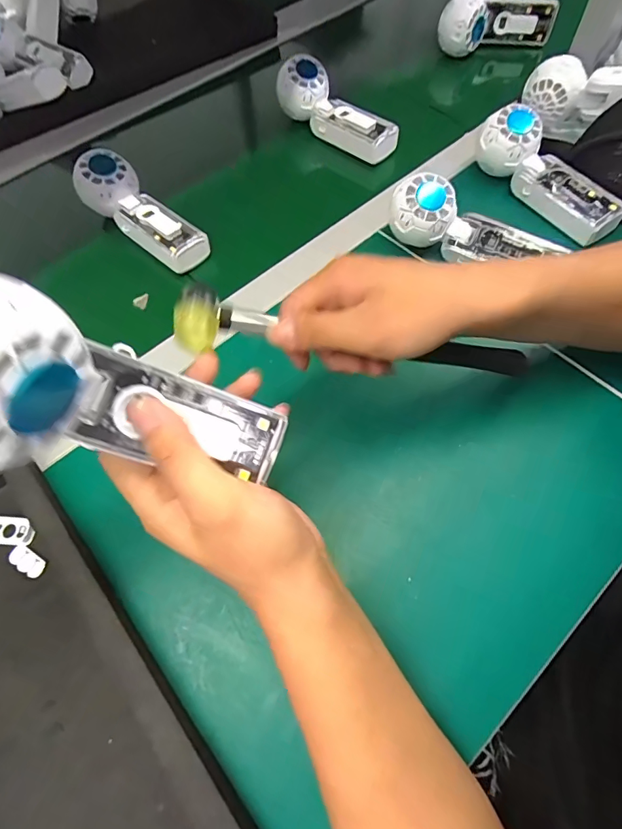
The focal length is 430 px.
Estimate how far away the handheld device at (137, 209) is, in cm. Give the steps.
Endpoints: (79, 157), (196, 266)
Real size ≈ 17.2 cm
Apparent size = √((196 − 79)² + (266 − 157)²) = 160 px
Distance from the camera = focal length × real size ÷ apparent size = 430 × 17.2 ÷ 160 = 46.2 cm
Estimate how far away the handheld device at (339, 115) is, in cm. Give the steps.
Endpoints: (279, 68), (387, 158)
Real size ≈ 17.0 cm
Apparent size = √((387 − 279)² + (158 − 68)²) = 141 px
Distance from the camera = focal length × real size ÷ apparent size = 430 × 17.0 ÷ 141 = 51.8 cm
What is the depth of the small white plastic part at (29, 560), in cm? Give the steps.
Endpoints: (11, 550), (41, 574)
Real size ≈ 2.8 cm
Apparent size = √((41 − 11)² + (574 − 550)²) = 38 px
Distance from the camera = focal length × real size ÷ apparent size = 430 × 2.8 ÷ 38 = 31.7 cm
